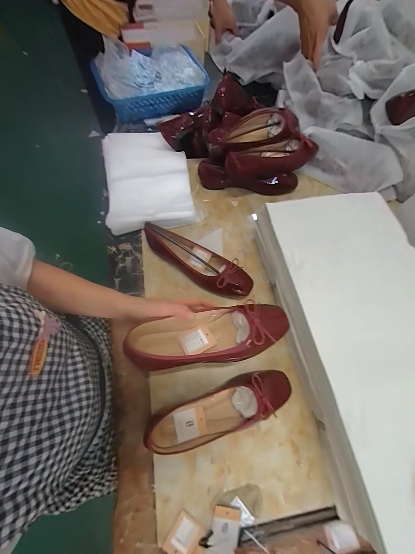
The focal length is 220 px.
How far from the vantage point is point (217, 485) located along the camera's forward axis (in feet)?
1.204

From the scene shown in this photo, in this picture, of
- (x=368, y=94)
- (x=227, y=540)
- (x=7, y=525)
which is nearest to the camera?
(x=7, y=525)

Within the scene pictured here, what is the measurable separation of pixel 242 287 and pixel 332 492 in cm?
38.1

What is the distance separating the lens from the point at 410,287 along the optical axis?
383 mm

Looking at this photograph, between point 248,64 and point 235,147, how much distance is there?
0.567 meters

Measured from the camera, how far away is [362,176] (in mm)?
586

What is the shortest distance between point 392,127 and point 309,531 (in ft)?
2.667

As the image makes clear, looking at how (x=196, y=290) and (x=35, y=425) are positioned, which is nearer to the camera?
(x=35, y=425)

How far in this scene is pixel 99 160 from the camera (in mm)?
2040

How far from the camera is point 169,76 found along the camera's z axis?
0.707m

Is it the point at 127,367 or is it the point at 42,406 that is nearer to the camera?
the point at 42,406

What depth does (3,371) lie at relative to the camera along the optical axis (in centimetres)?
20.4

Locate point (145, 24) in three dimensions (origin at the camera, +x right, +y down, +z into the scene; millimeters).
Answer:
(-229, -928, 824)

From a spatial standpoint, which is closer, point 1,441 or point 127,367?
point 1,441

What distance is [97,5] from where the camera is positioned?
25.78 inches

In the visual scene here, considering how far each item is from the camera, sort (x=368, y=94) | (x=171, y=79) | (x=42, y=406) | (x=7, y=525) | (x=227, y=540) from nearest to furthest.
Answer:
(x=7, y=525) → (x=42, y=406) → (x=227, y=540) → (x=368, y=94) → (x=171, y=79)

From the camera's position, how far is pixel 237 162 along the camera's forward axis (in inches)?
20.80

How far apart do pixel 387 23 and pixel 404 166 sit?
1.039 ft

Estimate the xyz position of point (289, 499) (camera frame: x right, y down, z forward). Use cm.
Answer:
(13.3, 36.2, 36.6)

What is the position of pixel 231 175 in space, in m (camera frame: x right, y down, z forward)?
(0.061, -0.259, 0.575)

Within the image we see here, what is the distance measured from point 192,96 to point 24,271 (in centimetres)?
73.9

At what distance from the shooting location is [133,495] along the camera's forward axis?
36.5 cm

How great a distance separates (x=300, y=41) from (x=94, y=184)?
2.003 metres
